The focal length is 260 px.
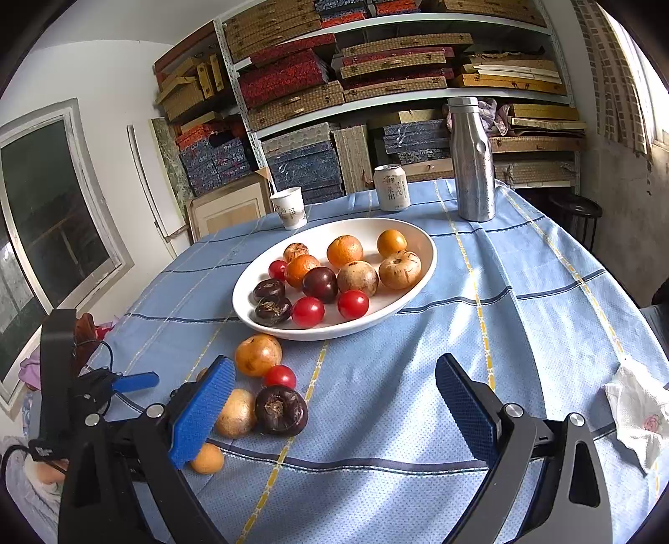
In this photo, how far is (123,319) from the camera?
1.400ft

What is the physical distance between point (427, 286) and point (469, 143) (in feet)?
0.823

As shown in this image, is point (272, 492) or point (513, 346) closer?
point (272, 492)

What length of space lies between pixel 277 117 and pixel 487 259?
1.324 m

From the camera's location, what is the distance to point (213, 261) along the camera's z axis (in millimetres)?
547

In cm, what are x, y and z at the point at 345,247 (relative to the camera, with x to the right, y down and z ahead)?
(1.1, -4.7, 32.1)

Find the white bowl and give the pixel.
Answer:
(418, 285)

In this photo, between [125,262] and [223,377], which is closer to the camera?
[223,377]

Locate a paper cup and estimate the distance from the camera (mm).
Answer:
[289,207], 537 mm

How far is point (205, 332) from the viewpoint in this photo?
319 millimetres

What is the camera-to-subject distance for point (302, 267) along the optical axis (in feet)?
1.011

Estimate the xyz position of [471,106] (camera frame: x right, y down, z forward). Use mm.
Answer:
(207, -272, 282)

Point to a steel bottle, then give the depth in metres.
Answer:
(472, 161), 0.334 metres

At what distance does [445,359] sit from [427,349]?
10.8 centimetres

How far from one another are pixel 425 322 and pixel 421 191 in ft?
1.312

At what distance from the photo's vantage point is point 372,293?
27.1cm

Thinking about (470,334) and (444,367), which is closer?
(444,367)

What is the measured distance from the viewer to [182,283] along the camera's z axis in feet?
1.608

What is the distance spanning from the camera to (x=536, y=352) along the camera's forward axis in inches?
6.08

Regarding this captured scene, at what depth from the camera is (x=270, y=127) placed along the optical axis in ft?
3.937

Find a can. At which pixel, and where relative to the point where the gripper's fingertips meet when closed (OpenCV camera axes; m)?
(392,187), offset (0.108, -0.225, 0.337)
